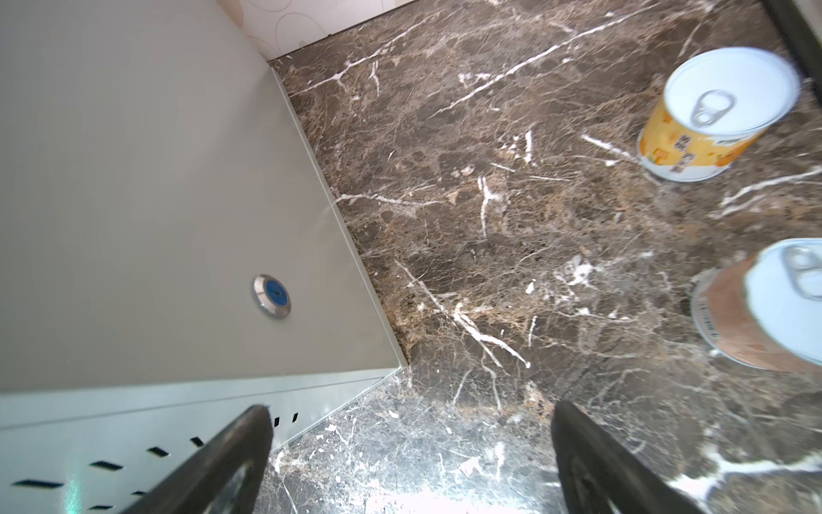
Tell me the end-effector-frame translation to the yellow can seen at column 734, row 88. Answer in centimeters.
right: 25.4 centimeters, up: 9.5 centimeters and forward: 18.9 centimeters
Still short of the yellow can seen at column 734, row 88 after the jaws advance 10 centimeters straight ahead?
yes
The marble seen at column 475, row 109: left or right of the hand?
right
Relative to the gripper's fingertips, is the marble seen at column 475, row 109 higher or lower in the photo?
higher
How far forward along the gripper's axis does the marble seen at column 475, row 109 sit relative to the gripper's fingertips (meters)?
0.342 meters
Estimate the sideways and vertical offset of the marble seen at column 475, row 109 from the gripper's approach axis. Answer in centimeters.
right: 8.7 centimeters and up: 7.7 centimeters
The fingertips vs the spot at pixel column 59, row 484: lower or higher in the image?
higher
